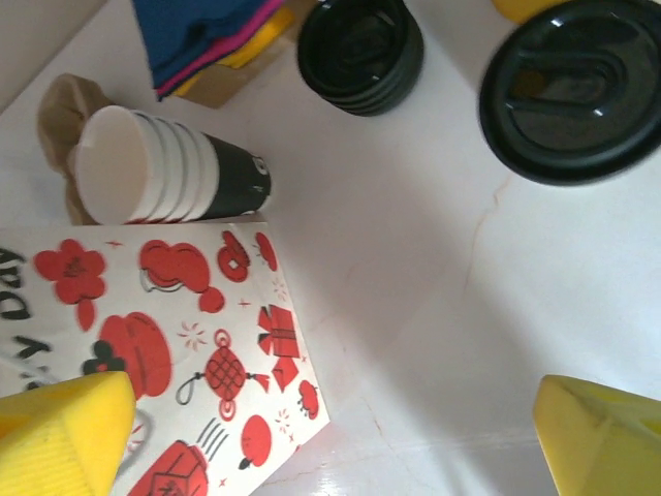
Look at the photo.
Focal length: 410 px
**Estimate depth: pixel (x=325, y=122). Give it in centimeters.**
roughly 38.3 cm

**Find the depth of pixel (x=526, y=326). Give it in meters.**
roughly 0.308 m

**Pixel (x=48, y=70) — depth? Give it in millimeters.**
roughly 616 mm

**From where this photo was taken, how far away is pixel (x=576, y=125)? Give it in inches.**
roughly 7.2 in

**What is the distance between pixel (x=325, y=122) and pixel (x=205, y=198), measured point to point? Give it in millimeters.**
roughly 138 mm

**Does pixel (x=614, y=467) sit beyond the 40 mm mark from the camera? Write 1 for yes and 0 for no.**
1

